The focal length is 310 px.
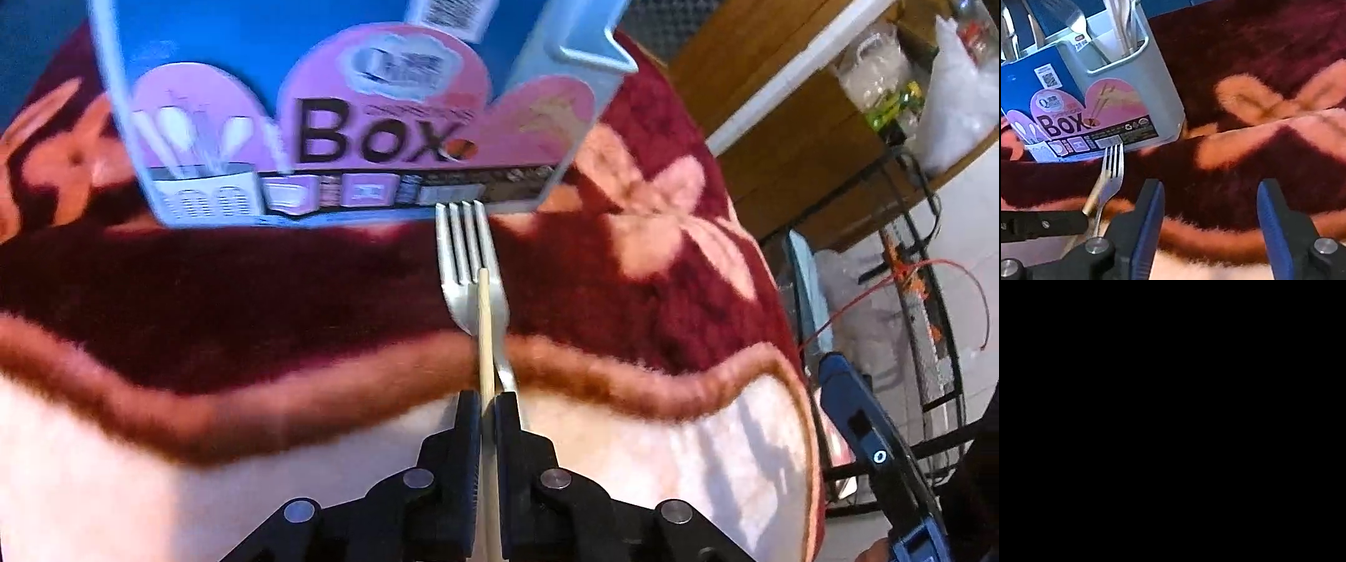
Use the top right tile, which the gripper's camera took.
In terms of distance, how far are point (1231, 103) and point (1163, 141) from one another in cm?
7.7

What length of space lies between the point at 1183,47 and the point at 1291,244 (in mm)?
357

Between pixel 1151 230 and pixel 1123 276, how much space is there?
0.081ft

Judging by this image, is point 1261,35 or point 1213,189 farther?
point 1261,35

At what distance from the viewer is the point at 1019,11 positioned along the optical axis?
2.087 ft

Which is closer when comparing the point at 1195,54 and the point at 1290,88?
the point at 1290,88

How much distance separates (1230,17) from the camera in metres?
0.417

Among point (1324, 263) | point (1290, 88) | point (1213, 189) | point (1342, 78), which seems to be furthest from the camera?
point (1290, 88)

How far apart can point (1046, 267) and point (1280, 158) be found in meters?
0.174

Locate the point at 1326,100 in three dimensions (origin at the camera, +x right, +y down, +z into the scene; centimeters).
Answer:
(13.6, -3.4, 25.1)

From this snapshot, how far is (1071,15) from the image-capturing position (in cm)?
28.1

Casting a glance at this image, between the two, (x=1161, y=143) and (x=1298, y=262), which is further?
(x=1161, y=143)

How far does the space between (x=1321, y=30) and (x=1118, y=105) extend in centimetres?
23.1

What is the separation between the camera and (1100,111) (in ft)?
0.878

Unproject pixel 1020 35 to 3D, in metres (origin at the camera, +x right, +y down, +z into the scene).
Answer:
(-0.377, -0.239, 0.661)

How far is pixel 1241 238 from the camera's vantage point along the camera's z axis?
182 mm

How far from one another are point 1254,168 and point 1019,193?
24.7 centimetres

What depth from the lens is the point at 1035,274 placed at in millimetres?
78

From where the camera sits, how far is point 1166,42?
0.438 metres

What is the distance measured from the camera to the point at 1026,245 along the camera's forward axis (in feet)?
0.821

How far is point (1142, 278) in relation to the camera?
3.26 inches

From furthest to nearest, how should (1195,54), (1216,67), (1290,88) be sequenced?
(1195,54)
(1216,67)
(1290,88)

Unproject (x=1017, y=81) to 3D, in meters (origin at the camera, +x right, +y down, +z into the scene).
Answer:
(-0.149, -0.051, 0.264)
